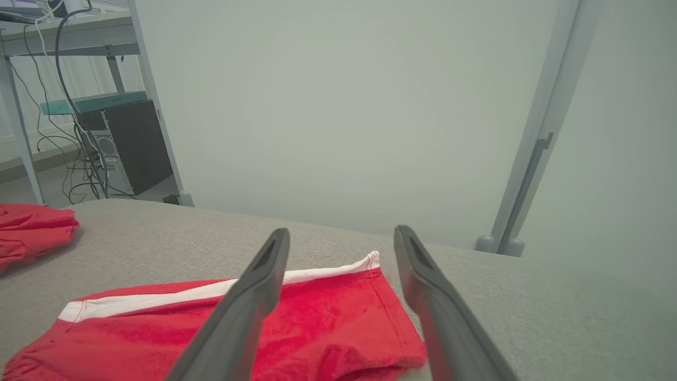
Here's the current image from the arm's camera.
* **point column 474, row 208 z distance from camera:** 25.2 inches
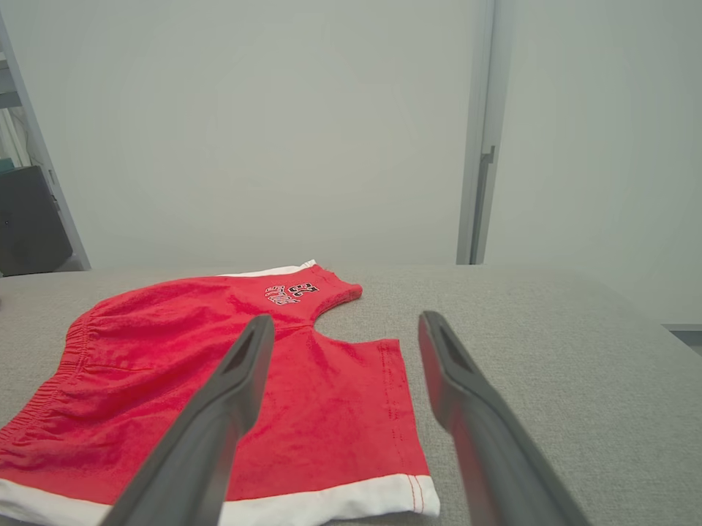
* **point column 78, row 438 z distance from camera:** 9.3 inches
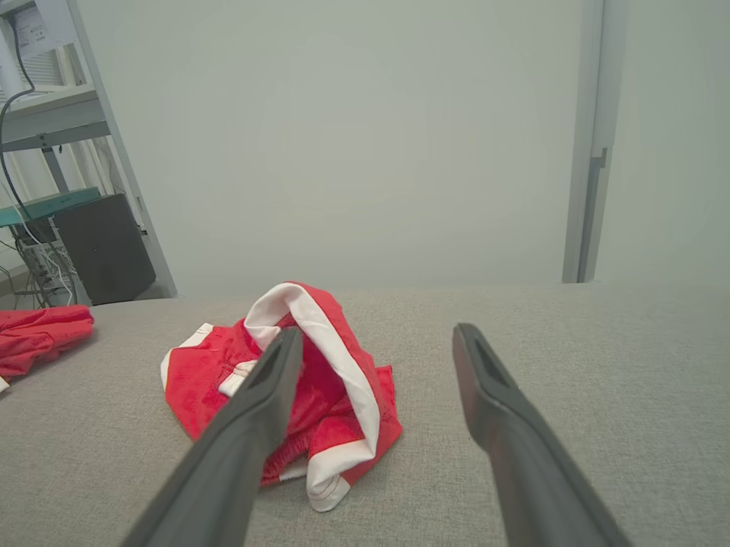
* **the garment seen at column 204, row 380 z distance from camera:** 11.6 inches
